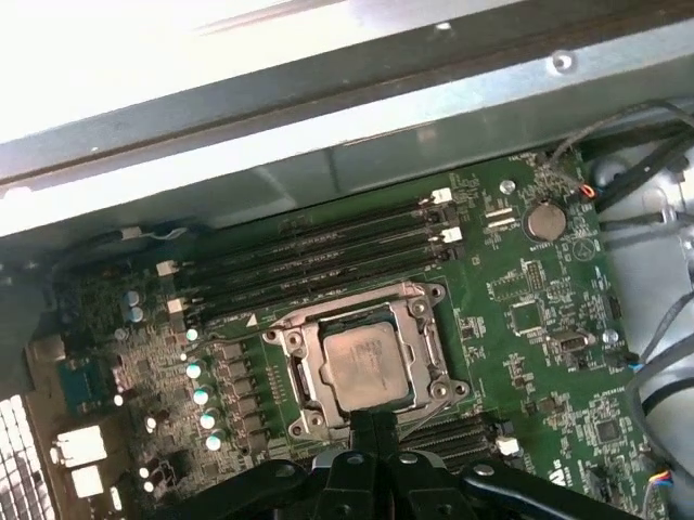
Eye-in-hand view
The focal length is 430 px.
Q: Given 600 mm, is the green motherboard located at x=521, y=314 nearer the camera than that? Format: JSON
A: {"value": true}
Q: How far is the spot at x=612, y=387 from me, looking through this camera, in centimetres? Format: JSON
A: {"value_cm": 23.7}
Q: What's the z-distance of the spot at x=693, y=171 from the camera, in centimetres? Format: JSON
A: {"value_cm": 24.1}
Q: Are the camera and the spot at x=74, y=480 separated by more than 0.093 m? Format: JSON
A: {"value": true}
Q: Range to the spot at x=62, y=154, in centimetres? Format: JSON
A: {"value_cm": 8.7}
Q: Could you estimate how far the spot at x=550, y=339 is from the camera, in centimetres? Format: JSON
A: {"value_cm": 23.6}
